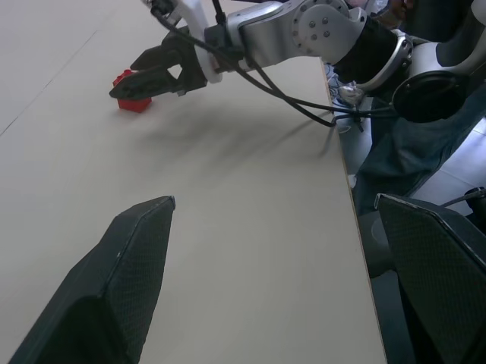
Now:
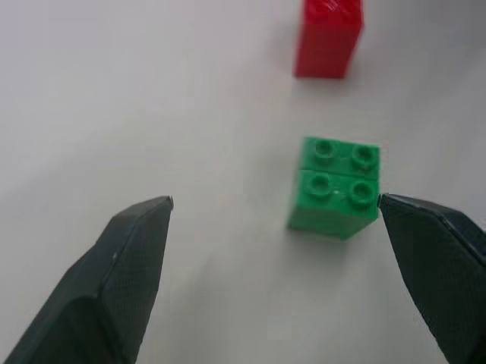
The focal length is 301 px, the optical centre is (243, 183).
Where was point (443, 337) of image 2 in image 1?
on the gripper
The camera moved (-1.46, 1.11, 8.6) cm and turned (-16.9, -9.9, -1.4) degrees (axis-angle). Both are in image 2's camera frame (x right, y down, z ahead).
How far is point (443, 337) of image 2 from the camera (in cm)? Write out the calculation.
Match in image 1: it moves with the camera, so can't triangulate
Depth ~ 7.0 cm
